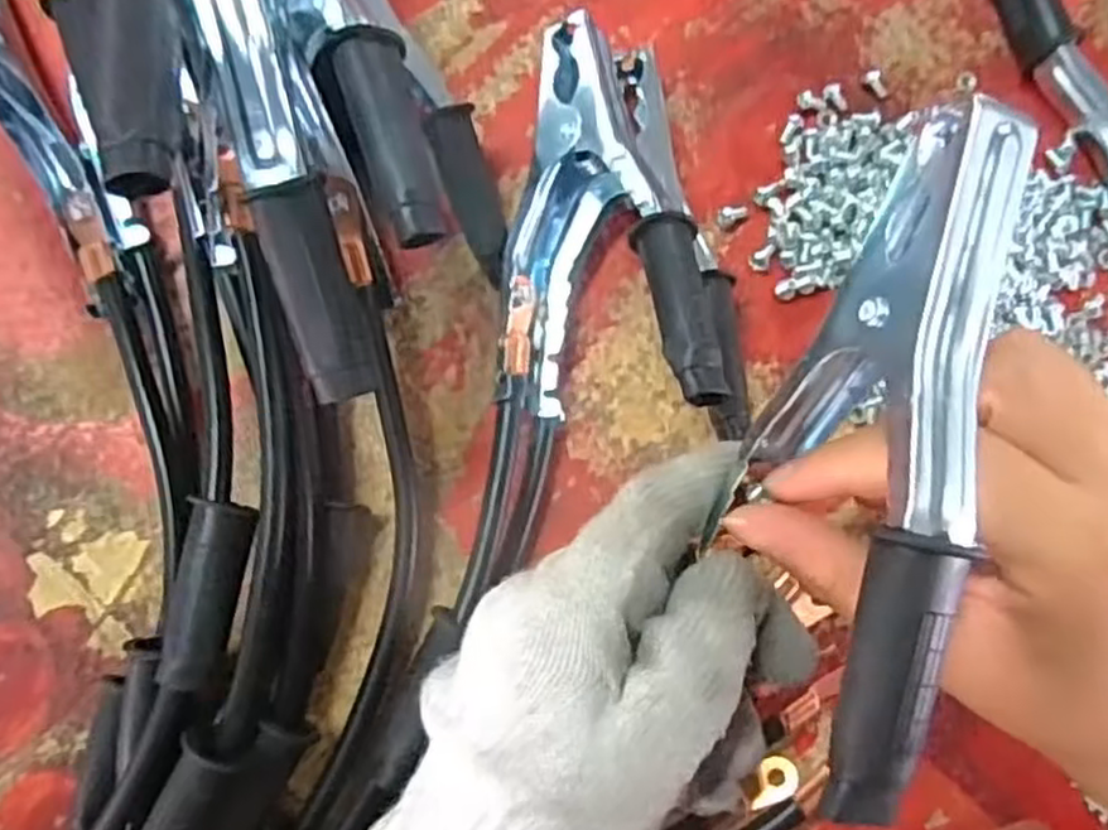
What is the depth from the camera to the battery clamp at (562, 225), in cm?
30.6
